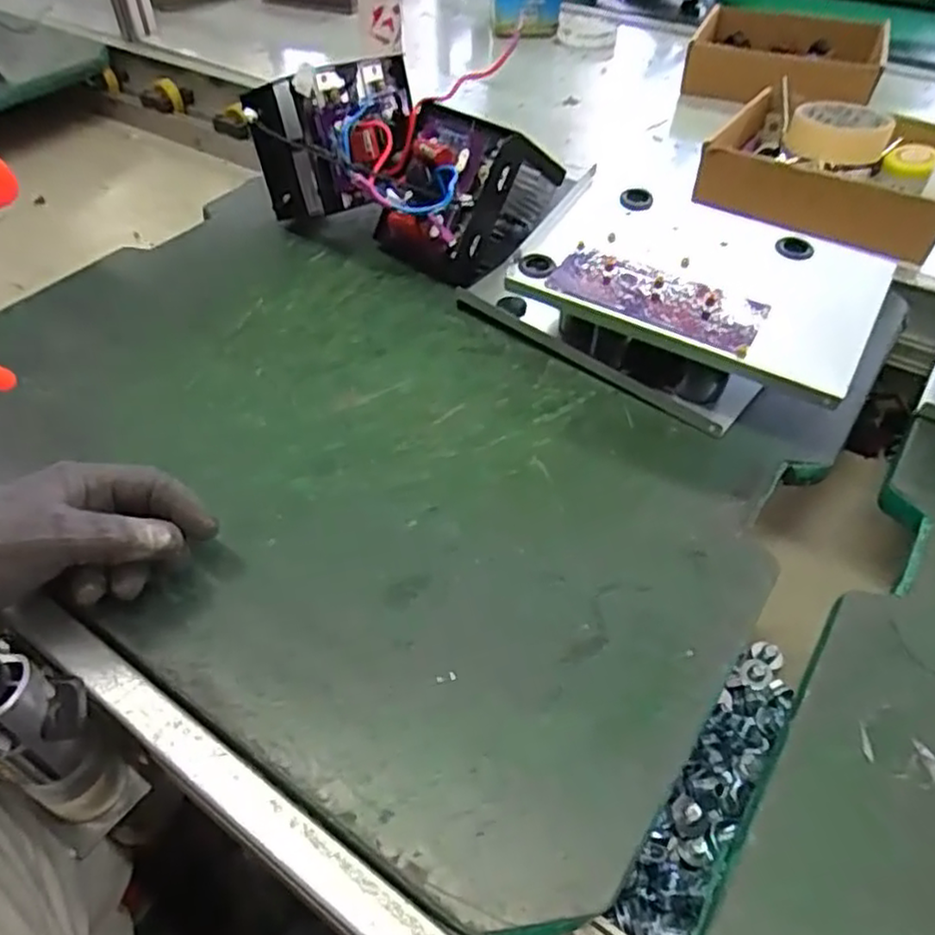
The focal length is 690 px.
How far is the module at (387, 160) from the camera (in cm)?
57.2
